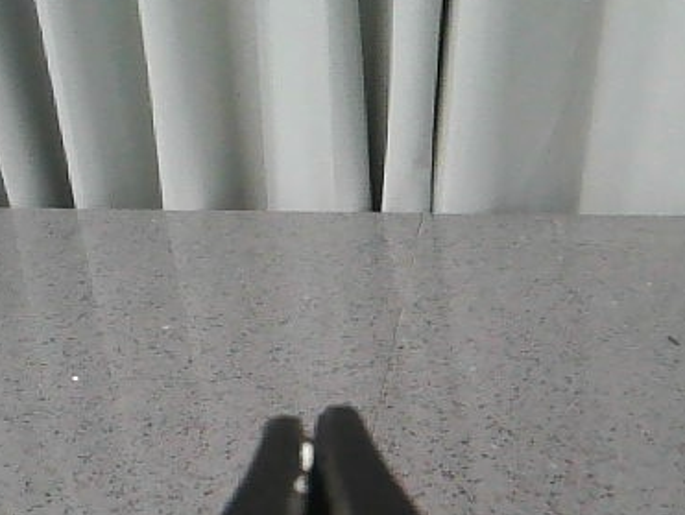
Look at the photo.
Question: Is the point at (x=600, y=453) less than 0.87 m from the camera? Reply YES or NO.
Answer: YES

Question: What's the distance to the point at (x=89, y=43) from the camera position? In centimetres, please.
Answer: It's roughly 76.3 cm from the lens.

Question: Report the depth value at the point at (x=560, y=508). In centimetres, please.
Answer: Looks like 43.6 cm.

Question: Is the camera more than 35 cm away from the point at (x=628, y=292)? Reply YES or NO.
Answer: YES

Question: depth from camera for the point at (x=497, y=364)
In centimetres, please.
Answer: The camera is 54.8 cm from the point at (x=497, y=364).

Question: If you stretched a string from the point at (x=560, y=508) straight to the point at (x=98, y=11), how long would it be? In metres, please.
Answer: It comes to 0.550 m.

